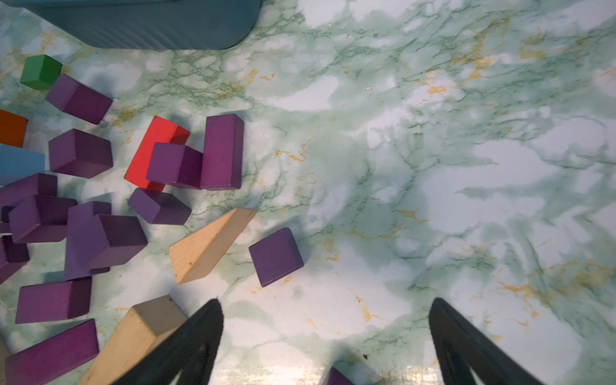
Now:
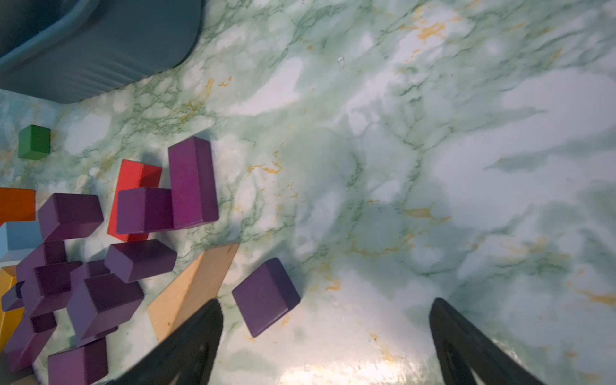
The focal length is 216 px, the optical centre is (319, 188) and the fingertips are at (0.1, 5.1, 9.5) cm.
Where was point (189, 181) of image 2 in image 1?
[223, 150]
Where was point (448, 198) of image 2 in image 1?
[428, 207]
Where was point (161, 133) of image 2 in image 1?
[195, 102]
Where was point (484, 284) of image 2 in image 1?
[442, 270]
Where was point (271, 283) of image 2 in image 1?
[285, 246]
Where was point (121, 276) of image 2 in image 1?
[143, 217]
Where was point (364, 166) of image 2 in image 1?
[373, 172]
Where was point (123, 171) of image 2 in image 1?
[154, 126]
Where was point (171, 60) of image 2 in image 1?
[221, 44]
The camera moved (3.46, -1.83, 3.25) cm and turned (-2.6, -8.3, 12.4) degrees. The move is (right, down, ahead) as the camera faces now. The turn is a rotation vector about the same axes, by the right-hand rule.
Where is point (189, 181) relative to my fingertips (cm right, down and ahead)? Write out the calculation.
Match in image 1: (223, 150)
Lens distortion: small
With the camera's turn undone = (223, 150) rotated by (2.6, 8.3, -12.4) degrees = (251, 159)
Disparity in x = 251 - 189 = 62 px
Pixels from centre = 251 - 319 = -68 px
Depth = (focal length × move right - pixels from centre × move ahead) / disparity = (216 × 3.46 - (-68) × 3.25) / 62 = (747.36 - (-221)) / 62 = 968.36 / 62 = 15.6 cm
Right of the camera = (x - centre x) × depth / focal length = (189 - 319) × 15.6 / 216 = -9.4 cm
Down from the camera = (y - centre y) × depth / focal length = (181 - 188) × 15.6 / 216 = -0.5 cm
From the fingertips = (right, down, depth) - fingertips = (-9.4, -0.5, 15.6) - (0.1, 5.1, 9.5) = (-9.5, -5.6, 6.1) cm
Between the fingers? no
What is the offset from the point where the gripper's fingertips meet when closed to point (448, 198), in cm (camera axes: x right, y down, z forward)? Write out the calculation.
Match in image 1: (428, 207)
Lens distortion: small
With the camera's turn undone = (428, 207) rotated by (2.6, 8.3, -12.4) degrees = (471, 169)
Disparity in y = 169 - 198 = -29 px
Pixels from centre = 169 - 188 = -19 px
Depth = (focal length × move down - pixels from centre × move ahead) / disparity = (216 × (-1.83) - (-19) × 3.25) / (-29) = (-395.28 - (-61.75)) / (-29) = -333.53 / (-29) = 11.5 cm
Right of the camera = (x - centre x) × depth / focal length = (448 - 319) × 11.5 / 216 = 6.9 cm
Down from the camera = (y - centre y) × depth / focal length = (198 - 188) × 11.5 / 216 = 0.5 cm
From the fingertips = (right, down, depth) - fingertips = (6.9, 0.5, 11.5) - (0.1, 5.1, 9.5) = (6.8, -4.6, 2.0) cm
Between the fingers? no
